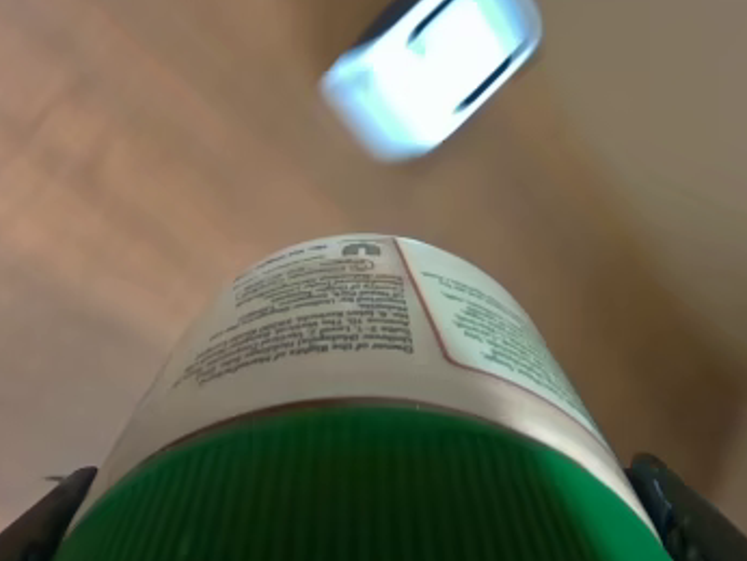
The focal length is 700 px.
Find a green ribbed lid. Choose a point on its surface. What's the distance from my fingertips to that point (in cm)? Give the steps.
Where the fingertips would meet: at (368, 501), depth ≈ 9.5 cm
Green ribbed lid: at (342, 521), depth ≈ 5.9 cm
Ahead = object depth - fingertip depth = 5.9 - 9.5 = -3.6 cm
Right of the fingertips ≈ -0.2 cm
Down from the fingertips ≈ -1.1 cm
Total distance = √(ahead² + right² + down²) = √((-3.6)² + (-0.2)² + (-1.1)²) = 3.8 cm
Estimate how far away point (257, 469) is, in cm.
6.4
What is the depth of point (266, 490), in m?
0.062
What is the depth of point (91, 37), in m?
0.409
